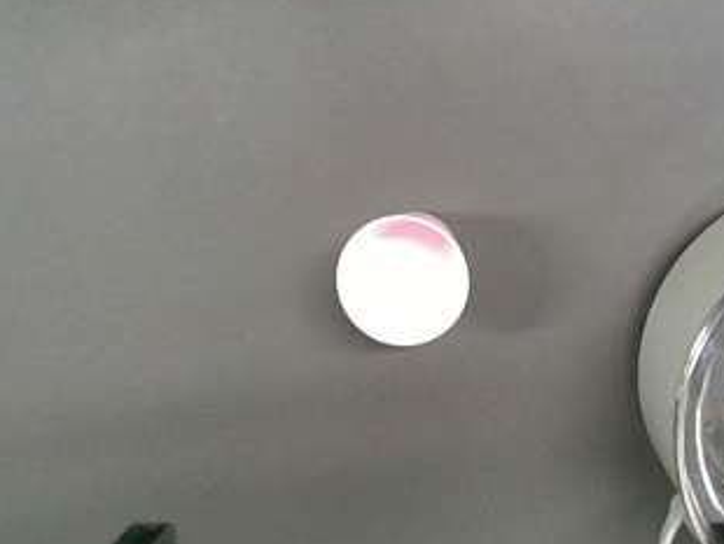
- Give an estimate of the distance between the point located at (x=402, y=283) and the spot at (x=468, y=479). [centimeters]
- 17.9cm
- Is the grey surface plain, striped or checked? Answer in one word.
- Plain
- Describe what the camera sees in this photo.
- A round, overexposed white object with a pink patch near its top edge sits on a plain grey surface, casting a soft shadow. At the right edge, part of a pale rounded object with a shiny, clear or metallic rim is visible. A small dark shape pokes in at the bottom left.
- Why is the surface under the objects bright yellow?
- The surface isn't yellow; it is grey.
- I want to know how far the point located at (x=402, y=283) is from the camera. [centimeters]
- 52.2cm
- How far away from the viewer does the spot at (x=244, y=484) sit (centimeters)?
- 64.8cm
